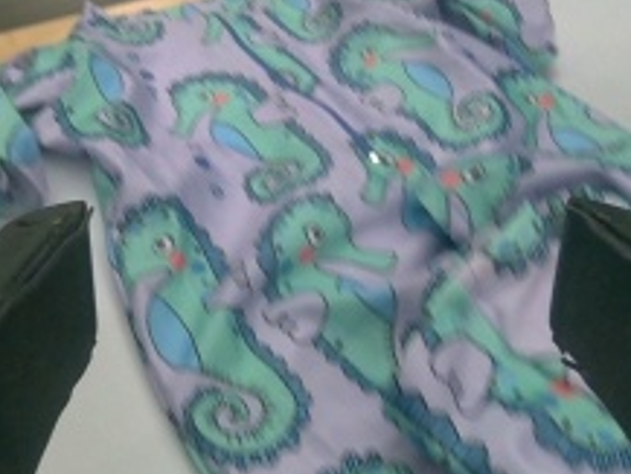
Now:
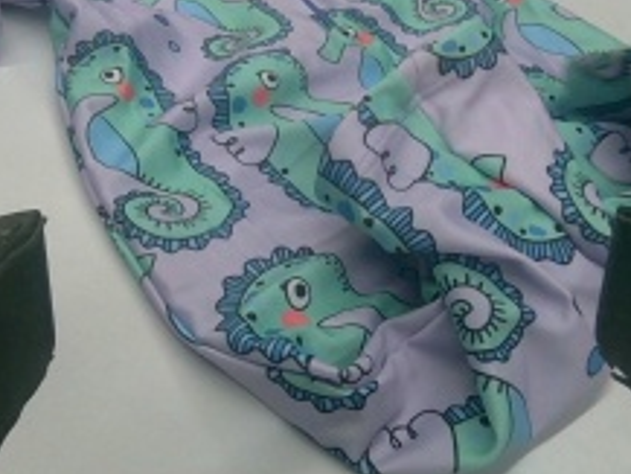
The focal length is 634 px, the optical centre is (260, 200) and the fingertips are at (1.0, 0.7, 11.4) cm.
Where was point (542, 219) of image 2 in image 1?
[610, 430]
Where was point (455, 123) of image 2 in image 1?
[512, 321]
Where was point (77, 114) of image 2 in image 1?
[134, 297]
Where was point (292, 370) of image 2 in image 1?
out of view
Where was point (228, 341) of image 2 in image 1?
out of view
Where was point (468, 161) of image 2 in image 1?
[530, 362]
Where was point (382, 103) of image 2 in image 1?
[444, 319]
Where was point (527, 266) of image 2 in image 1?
out of view
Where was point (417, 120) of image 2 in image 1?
[477, 326]
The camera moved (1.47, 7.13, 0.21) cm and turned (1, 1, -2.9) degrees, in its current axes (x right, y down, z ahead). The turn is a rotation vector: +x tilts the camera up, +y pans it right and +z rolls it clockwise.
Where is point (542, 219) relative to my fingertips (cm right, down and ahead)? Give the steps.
Same point in image 1: (610, 430)
Lens distortion: small
Without the rotation = (610, 430) rotated by (-1, -1, 2.9) degrees = (586, 458)
Disparity in y = 458 - 219 = 239 px
Pixels from centre = 458 - 200 = 258 px
Depth = (focal length · move down - pixels from centre · move ahead) / disparity = (634 · 7.13 - 258 · 0.21) / 239 = (4520.42 - 54.18) / 239 = 4466.24 / 239 = 18.7 cm
Right of the camera = (x - centre x) · depth / focal length = (542 - 260) · 18.7 / 634 = 8.3 cm
Down from the camera = (y - centre y) · depth / focal length = (219 - 200) · 18.7 / 634 = 0.6 cm
From the fingertips = (right, down, depth) - fingertips = (8.3, 0.6, 18.7) - (1.0, 0.7, 11.4) = (7.3, -0.1, 7.3) cm
Between the fingers? no
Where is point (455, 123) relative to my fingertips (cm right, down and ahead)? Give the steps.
Same point in image 1: (512, 321)
Lens distortion: small
Without the rotation = (512, 321) rotated by (-1, -1, 2.9) degrees = (493, 344)
Disparity in y = 344 - 123 = 221 px
Pixels from centre = 344 - 200 = 144 px
Depth = (focal length · move down - pixels from centre · move ahead) / disparity = (634 · 7.13 - 144 · 0.21) / 221 = (4520.42 - 30.24) / 221 = 4490.18 / 221 = 20.3 cm
Right of the camera = (x - centre x) · depth / focal length = (455 - 260) · 20.3 / 634 = 6.2 cm
Down from the camera = (y - centre y) · depth / focal length = (123 - 200) · 20.3 / 634 = -2.5 cm
From the fingertips = (right, down, depth) - fingertips = (6.2, -2.5, 20.3) - (1.0, 0.7, 11.4) = (5.2, -3.2, 8.9) cm
Between the fingers? no
